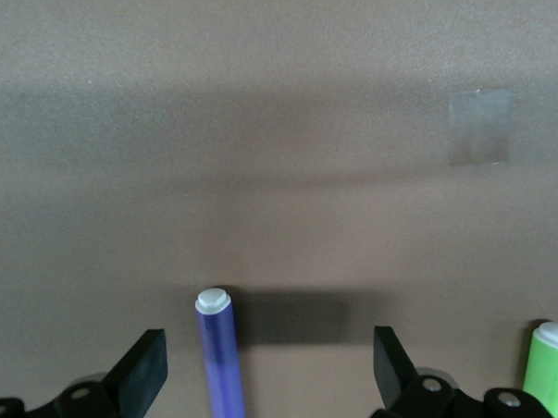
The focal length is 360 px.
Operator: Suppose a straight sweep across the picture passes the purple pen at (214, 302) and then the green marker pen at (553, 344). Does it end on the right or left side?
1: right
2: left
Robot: 1
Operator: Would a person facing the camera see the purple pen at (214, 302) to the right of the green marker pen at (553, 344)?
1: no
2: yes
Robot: 2
